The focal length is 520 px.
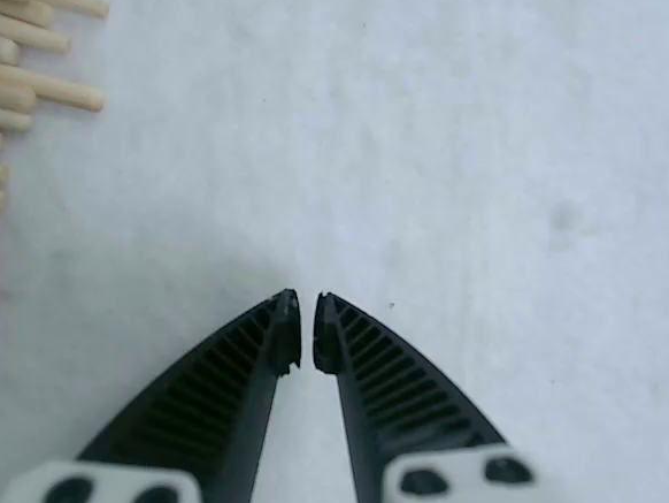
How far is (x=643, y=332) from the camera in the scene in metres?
0.157

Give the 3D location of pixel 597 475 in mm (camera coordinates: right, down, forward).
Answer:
(76, 65, 155)

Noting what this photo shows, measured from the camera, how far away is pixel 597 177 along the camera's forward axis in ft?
0.508

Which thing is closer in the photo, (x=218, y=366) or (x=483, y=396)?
(x=218, y=366)

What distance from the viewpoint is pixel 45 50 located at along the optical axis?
0.125 m

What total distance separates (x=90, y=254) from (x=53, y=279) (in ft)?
0.034

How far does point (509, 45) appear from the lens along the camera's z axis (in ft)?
0.494

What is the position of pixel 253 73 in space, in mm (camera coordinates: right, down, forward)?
(-21, -47, 137)

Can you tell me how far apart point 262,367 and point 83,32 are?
9.5 centimetres

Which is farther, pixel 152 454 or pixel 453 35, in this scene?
pixel 453 35

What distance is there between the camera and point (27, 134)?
12.6 centimetres

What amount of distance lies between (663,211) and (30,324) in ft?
0.584

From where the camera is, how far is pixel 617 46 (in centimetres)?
15.7

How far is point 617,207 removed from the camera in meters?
0.156

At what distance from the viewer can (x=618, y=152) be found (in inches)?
6.15

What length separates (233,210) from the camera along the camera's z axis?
0.444 feet

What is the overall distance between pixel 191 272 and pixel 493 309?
0.084m

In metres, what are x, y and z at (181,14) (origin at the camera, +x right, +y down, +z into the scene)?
(-0.040, -0.061, 0.134)

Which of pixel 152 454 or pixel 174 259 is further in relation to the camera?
pixel 174 259

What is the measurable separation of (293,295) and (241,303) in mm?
15

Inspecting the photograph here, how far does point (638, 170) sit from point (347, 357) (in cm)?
11.1
